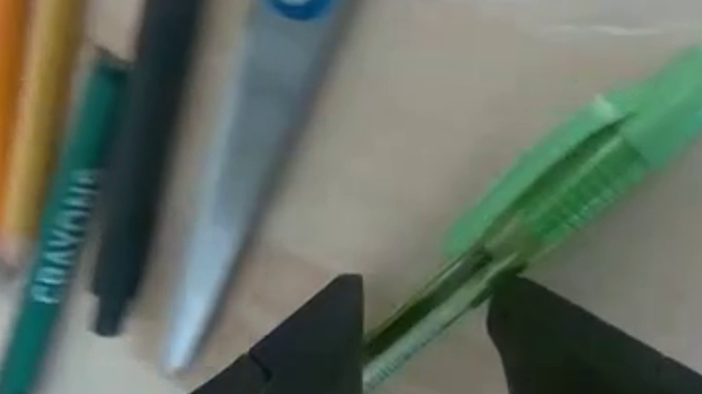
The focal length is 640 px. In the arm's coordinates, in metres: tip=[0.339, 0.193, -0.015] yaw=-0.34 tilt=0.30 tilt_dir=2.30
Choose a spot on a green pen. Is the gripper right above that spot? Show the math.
Green pen: pixel (624, 136)
Going straight down, the gripper lands at: (436, 298)
Error right in the picture ≈ 0.027 m
Error up in the picture ≈ 0.030 m
Picture right, in the arm's axes = (cos(yaw), sin(yaw)) = (cos(-0.34), sin(-0.34)) = (0.943, -0.333)
Picture up, in the arm's axes = (-sin(yaw), cos(yaw)) = (0.333, 0.943)
Move = error right × picture right + error up × picture up = 0.027 × (0.943, -0.333) + 0.030 × (0.333, 0.943) = (0.035, 0.019) m
Target = tip + move = (0.339, 0.193) + (0.035, 0.019) = (0.374, 0.212) m
Distance to move = √(0.035² + 0.019²) = 0.040 m
Lined up (within 0.02 m)? 0.040 ≥ 0.02, so no
